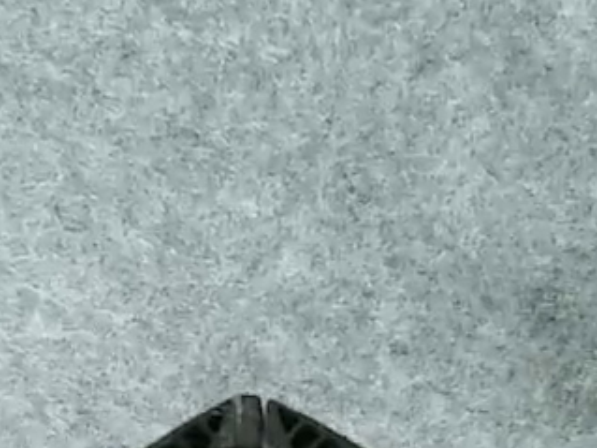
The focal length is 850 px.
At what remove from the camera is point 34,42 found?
200 mm

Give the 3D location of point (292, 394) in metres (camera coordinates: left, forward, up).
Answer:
(0.001, 0.203, -0.041)

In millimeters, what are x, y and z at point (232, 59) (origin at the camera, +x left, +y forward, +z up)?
(15, 195, 37)

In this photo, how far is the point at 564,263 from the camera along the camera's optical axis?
19.3 cm

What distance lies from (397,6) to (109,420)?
12.0cm

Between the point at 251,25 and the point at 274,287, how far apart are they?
0.196ft

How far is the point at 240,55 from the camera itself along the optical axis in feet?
0.640

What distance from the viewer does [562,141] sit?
0.190m

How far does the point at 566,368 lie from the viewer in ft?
0.641

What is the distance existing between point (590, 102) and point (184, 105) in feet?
0.296

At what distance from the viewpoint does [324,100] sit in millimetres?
194

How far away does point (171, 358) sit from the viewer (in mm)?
206

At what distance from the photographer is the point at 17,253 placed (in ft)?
0.679

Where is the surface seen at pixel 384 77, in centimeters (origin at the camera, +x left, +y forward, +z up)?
(-1.9, 19.2, 3.2)

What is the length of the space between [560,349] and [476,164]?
0.154 feet

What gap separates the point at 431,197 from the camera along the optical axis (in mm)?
194

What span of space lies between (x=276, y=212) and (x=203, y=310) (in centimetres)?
3.0
